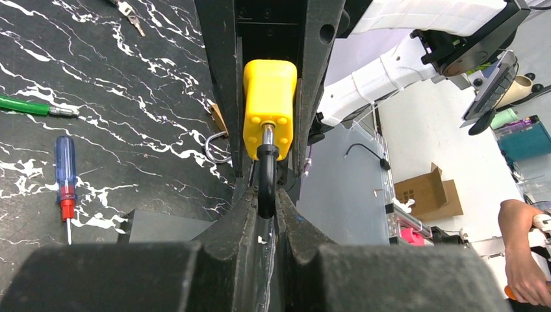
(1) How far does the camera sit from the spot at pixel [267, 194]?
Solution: It's roughly 0.125 m from the lens.
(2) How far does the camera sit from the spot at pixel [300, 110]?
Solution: It's roughly 0.156 m from the lens.
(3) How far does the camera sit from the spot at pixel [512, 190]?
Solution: It's roughly 1.954 m from the lens.
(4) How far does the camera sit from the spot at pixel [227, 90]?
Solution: It's roughly 0.153 m from the lens.
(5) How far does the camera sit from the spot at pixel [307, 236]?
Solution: It's roughly 0.082 m from the lens.
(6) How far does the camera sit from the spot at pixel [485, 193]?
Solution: It's roughly 2.053 m from the lens.
